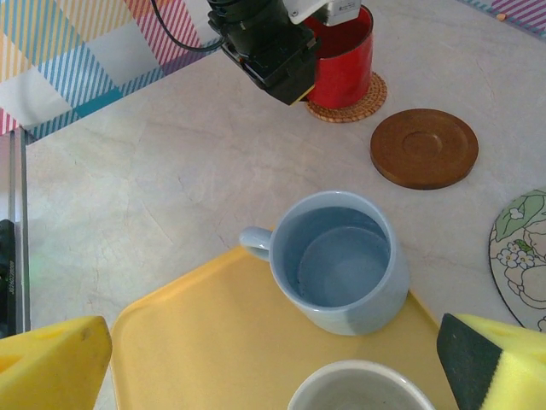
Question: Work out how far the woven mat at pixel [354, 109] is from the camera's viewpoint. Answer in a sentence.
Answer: In camera coordinates, the woven mat at pixel [354, 109] has a depth of 0.42 metres.

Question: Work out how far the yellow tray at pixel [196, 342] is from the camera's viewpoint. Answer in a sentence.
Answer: In camera coordinates, the yellow tray at pixel [196, 342] has a depth of 0.31 metres.

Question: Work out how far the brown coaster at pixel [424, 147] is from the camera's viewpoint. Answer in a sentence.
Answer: In camera coordinates, the brown coaster at pixel [424, 147] has a depth of 0.37 metres.

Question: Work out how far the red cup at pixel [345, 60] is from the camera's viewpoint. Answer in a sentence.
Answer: In camera coordinates, the red cup at pixel [345, 60] has a depth of 0.35 metres.

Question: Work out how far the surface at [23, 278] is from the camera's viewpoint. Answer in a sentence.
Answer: In camera coordinates, the surface at [23, 278] has a depth of 0.40 metres.

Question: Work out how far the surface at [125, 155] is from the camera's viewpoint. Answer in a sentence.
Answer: In camera coordinates, the surface at [125, 155] has a depth of 0.48 metres.

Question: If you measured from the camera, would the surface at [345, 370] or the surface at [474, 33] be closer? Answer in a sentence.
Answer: Of the surface at [345, 370] and the surface at [474, 33], the one in front from the camera's view is the surface at [345, 370].

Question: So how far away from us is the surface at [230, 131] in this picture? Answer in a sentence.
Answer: The camera sees the surface at [230, 131] at a depth of 0.46 metres.

